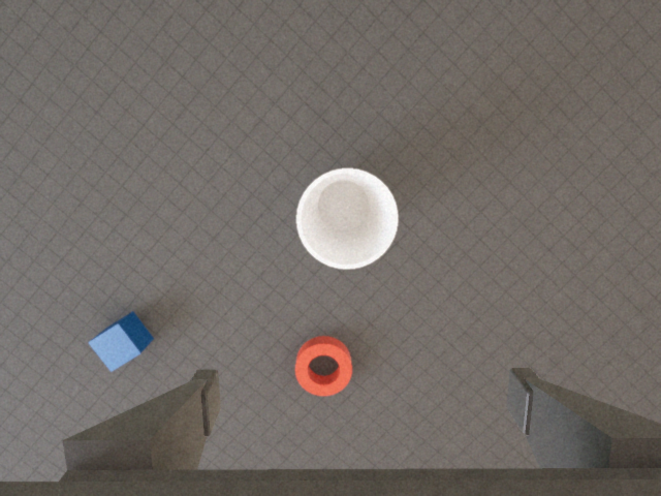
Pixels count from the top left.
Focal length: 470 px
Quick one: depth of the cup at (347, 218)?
17.4 inches
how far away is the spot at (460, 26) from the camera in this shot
16.2 inches
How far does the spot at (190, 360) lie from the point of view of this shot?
18.7 inches
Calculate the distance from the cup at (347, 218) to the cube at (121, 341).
9.4 inches
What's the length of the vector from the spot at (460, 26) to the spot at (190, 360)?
15.9 inches
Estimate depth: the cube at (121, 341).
17.1 inches
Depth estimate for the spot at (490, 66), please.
16.5 inches
